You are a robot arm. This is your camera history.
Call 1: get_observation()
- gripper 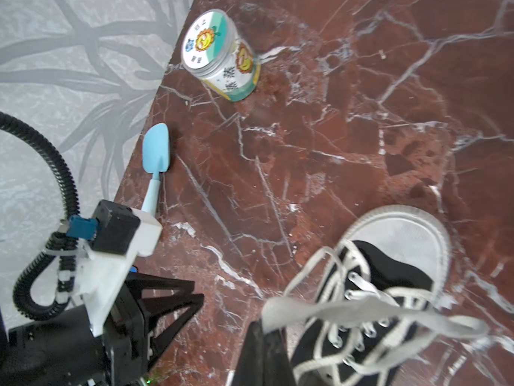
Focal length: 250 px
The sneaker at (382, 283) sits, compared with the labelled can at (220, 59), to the right in the photo.
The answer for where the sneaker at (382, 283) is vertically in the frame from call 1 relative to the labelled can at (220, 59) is down.
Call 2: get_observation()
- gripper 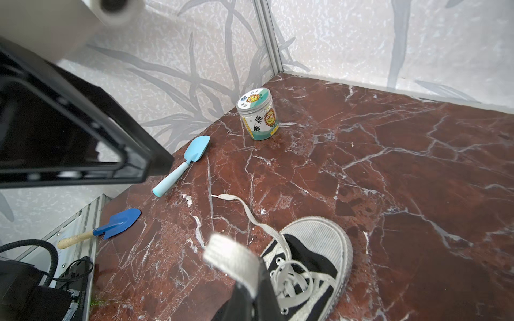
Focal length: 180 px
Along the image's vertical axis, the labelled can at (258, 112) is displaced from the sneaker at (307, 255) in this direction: up.
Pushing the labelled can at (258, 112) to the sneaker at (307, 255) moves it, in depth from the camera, closer
